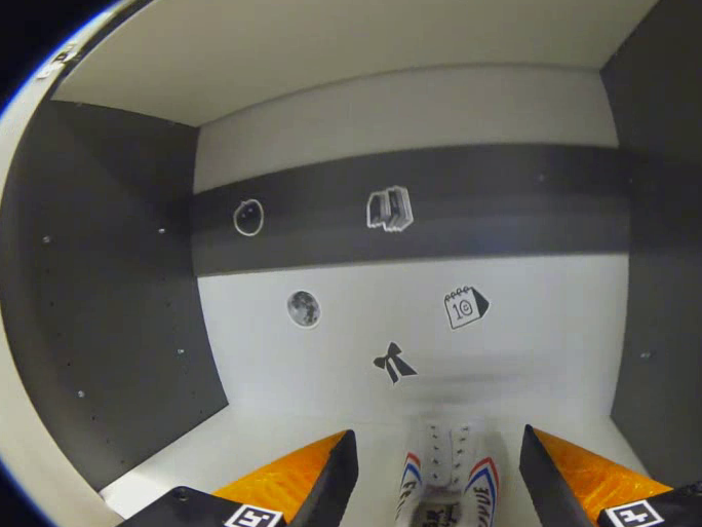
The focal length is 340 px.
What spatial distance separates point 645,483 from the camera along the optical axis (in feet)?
0.156

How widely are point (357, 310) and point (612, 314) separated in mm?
252

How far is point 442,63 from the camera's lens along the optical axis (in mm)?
265

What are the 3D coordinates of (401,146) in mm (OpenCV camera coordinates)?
(42, -126, 288)

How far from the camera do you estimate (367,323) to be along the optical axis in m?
0.311

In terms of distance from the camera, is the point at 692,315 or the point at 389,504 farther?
the point at 389,504

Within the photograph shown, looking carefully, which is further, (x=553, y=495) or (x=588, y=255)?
(x=588, y=255)

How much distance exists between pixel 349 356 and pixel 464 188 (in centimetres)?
21.7

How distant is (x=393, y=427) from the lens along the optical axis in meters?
0.310

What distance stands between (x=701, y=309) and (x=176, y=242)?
0.505 meters

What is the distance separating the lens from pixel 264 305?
35.3cm

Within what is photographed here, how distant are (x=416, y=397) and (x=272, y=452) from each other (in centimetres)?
17.4

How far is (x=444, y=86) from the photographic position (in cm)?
27.1

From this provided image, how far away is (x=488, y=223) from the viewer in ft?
0.875

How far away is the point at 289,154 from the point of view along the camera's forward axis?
0.330 meters

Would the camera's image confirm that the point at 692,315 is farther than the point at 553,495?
Yes

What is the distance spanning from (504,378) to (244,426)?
1.025ft

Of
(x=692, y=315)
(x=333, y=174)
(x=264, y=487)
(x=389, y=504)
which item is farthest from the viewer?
(x=333, y=174)

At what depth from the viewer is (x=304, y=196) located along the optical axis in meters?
0.325

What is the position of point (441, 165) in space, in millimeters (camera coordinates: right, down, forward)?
(77, -102, 277)

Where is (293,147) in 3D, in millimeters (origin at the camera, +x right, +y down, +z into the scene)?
(-68, -140, 328)

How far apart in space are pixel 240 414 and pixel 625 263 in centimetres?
49.1

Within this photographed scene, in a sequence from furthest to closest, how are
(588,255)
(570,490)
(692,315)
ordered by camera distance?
(588,255) > (692,315) > (570,490)
